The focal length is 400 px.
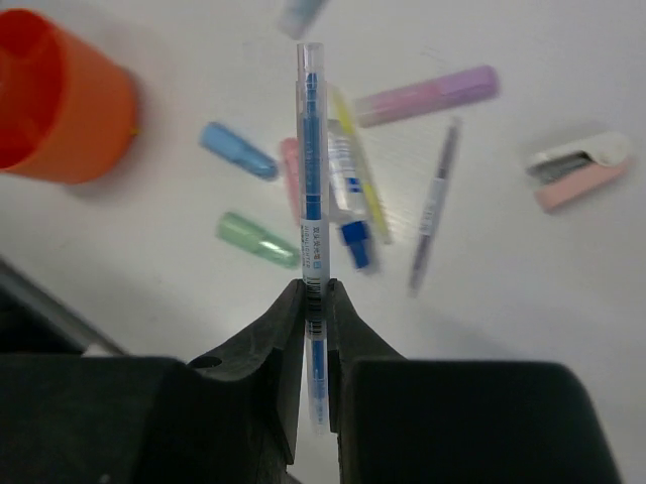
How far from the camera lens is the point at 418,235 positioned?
33.0cm

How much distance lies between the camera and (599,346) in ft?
0.95

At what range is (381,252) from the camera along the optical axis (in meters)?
0.34

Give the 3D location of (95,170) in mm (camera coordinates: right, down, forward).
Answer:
(-238, -69, 394)

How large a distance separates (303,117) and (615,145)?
25.7 centimetres

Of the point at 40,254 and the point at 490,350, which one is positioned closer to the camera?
the point at 490,350

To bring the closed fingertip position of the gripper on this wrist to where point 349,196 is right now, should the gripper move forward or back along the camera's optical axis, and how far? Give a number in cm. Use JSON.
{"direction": "forward", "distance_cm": 17.8}

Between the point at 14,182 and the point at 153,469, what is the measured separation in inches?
22.15

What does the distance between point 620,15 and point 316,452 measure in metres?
0.43

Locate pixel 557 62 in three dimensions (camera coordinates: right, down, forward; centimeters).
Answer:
(17.8, -14.0, 30.9)

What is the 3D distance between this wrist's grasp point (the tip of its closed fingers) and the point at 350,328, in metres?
0.05

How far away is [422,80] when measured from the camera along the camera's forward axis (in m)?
0.34

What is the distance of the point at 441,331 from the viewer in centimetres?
32.1

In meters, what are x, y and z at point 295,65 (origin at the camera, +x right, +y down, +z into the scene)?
(-0.034, -0.163, 0.369)

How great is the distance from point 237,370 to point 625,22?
38.1 cm

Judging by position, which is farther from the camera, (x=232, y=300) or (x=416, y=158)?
(x=232, y=300)

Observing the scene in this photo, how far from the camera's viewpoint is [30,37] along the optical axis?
35.4 centimetres

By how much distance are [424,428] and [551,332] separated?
318mm

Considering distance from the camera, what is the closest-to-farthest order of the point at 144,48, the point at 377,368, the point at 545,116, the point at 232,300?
the point at 377,368 < the point at 545,116 < the point at 232,300 < the point at 144,48

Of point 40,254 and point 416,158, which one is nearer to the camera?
point 416,158

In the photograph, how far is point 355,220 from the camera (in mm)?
328

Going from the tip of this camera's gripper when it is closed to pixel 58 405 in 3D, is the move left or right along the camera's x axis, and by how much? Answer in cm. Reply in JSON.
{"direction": "left", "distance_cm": 1.6}

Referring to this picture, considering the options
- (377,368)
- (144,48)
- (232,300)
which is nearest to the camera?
(377,368)

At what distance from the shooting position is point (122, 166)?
0.42 meters

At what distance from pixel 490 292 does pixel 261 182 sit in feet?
0.73

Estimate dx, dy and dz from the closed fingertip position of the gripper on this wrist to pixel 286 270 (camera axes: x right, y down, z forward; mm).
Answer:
(-36, 10, 211)

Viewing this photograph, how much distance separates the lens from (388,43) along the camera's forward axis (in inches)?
13.64
